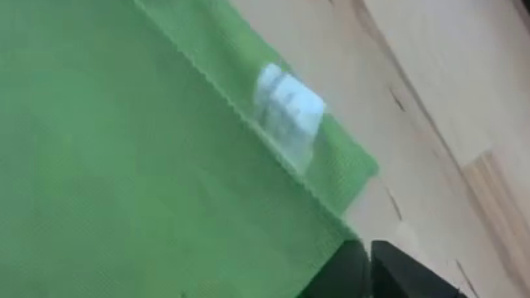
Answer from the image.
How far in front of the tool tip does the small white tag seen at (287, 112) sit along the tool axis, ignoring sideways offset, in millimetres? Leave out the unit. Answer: 117
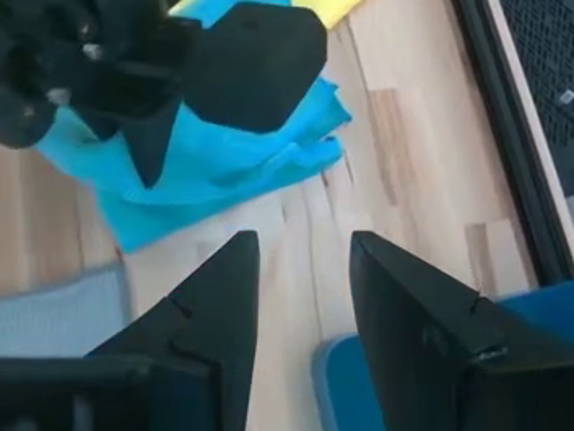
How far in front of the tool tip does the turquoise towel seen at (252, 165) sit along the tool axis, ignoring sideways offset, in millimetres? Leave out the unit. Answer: 249
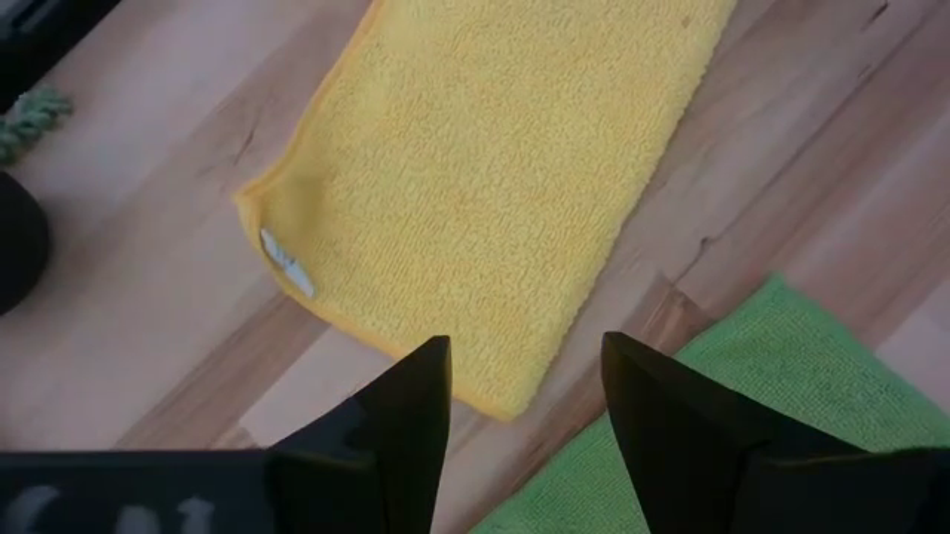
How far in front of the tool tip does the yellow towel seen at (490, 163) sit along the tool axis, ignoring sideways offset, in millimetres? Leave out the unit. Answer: 132
